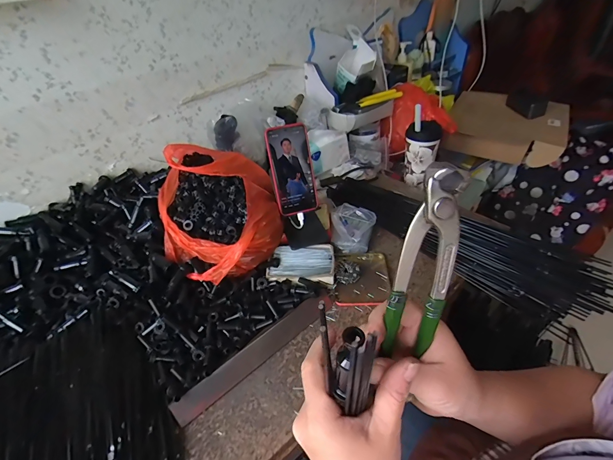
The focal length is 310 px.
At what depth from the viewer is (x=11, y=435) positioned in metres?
0.370

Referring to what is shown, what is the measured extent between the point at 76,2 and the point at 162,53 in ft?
0.523

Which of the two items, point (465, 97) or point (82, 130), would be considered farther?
point (465, 97)

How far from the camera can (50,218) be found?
2.129ft

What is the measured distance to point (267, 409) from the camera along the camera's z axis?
1.415 ft

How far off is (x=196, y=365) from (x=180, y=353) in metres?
0.041

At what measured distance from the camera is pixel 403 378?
0.208m

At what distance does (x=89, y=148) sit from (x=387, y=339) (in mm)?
744

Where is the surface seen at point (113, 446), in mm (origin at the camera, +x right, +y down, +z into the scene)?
(-231, 260, 368)

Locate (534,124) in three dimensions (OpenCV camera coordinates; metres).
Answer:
(0.697, -0.324, 0.940)

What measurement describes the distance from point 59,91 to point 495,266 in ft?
2.913

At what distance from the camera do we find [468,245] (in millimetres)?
584

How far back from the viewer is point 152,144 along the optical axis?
750mm

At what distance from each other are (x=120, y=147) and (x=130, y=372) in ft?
1.684

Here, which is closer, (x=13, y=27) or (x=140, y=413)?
(x=140, y=413)

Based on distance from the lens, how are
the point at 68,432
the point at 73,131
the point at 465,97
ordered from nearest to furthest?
the point at 68,432, the point at 73,131, the point at 465,97

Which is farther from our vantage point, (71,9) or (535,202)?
(535,202)

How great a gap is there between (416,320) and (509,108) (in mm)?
1075

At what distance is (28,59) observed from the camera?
0.555 metres

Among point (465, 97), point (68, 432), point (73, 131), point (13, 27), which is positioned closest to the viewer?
point (68, 432)

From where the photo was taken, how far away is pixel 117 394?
0.414 meters

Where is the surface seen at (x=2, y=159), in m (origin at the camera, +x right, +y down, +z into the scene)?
(-0.591, -0.138, 0.598)

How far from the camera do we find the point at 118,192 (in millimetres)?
695
